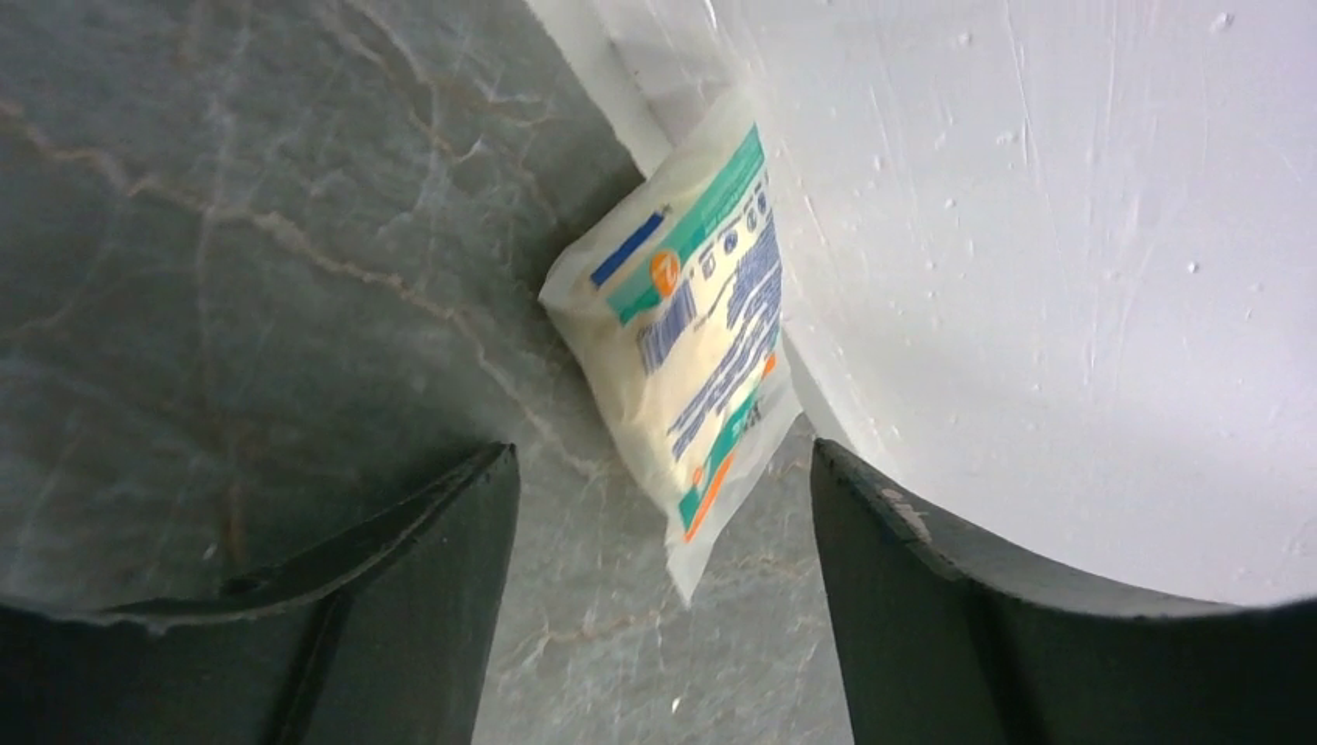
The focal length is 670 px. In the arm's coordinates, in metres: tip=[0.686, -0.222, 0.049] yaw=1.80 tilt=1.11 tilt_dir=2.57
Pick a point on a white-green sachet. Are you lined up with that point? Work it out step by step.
White-green sachet: at (693, 357)
Where the gripper would land, going straight down: (609, 447)
Gap right in the picture: about 0.019 m
Gap up in the picture: about 0.019 m
Picture right, in the arm's axes = (cos(yaw), sin(yaw)) = (cos(1.80), sin(1.80)) = (-0.227, 0.974)
Picture up, in the arm's axes = (-sin(yaw), cos(yaw)) = (-0.974, -0.227)
Move = gap right * picture right + gap up * picture up = 0.019 * (-0.227, 0.974) + 0.019 * (-0.974, -0.227) = (-0.023, 0.014) m
Goal = tip + move = (0.686, -0.222) + (-0.023, 0.014) = (0.663, -0.208) m
Distance to move = sqrt((-0.023)^2 + 0.014^2) = 0.027 m
Lined up (within 0.02 m)? 0.027 >= 0.02, so no
